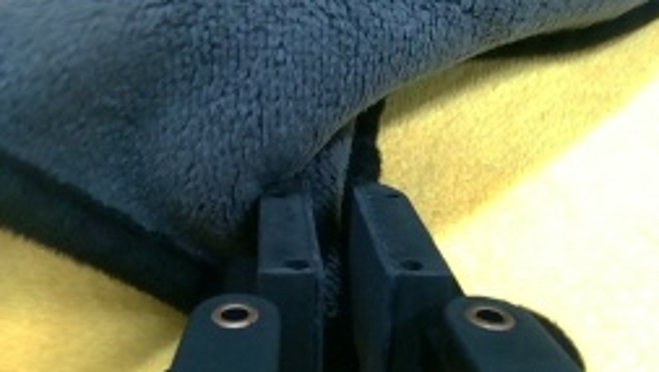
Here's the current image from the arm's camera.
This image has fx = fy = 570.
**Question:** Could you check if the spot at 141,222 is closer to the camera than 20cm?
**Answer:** Yes

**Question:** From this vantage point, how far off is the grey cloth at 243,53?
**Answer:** About 10cm

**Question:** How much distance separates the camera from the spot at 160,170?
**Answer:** About 10cm

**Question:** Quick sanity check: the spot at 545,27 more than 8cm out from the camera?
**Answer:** Yes

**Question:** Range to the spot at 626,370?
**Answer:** About 13cm

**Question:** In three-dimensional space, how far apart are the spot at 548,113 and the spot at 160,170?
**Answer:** About 11cm

